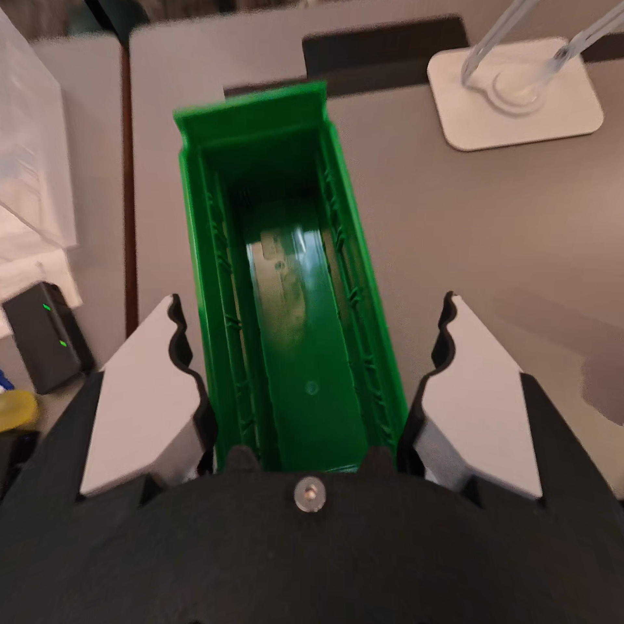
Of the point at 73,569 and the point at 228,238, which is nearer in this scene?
the point at 73,569

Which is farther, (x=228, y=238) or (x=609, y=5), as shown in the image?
(x=609, y=5)

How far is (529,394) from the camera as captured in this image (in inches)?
2.88

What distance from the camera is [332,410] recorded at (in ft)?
0.811

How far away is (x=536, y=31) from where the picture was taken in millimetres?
407

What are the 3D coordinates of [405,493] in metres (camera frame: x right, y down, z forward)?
(0.018, 0.034, 0.049)

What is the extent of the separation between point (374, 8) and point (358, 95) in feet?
0.549

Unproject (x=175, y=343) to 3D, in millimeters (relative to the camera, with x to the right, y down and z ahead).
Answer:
(-48, 11, 92)

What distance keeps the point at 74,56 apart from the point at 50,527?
0.652m

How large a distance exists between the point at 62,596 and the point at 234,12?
1.975 m

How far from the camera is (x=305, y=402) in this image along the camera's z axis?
249mm

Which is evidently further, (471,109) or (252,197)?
(471,109)

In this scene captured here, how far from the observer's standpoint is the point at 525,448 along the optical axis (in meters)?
0.060

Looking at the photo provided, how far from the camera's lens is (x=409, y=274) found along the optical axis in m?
0.341

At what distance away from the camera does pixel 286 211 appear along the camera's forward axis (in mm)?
286

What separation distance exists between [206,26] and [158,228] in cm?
35.1

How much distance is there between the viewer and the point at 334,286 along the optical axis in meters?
0.262
